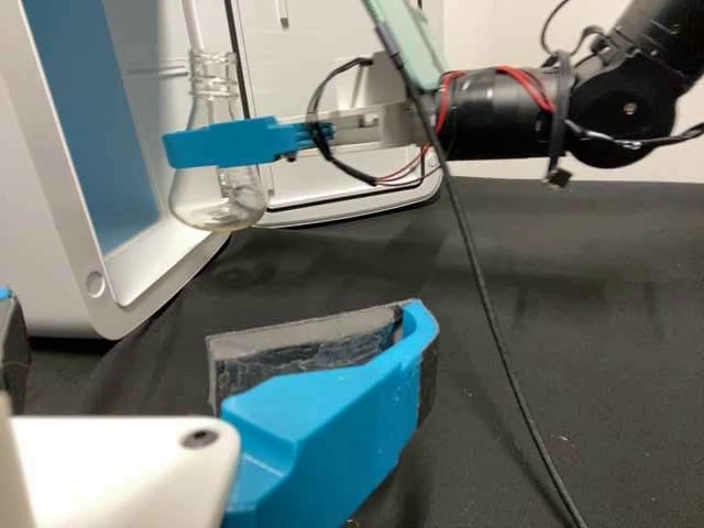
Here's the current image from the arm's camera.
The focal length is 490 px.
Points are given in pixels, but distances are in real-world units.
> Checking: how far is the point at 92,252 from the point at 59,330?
~6.5 cm.
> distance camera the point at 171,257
~46.8 cm.
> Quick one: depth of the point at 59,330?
~36.2 cm.
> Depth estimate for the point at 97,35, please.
~47.7 cm.
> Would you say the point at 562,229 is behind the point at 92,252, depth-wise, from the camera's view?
Yep.
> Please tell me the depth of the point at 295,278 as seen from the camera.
~46.9 cm.
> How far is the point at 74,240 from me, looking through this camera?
~33.4 cm.
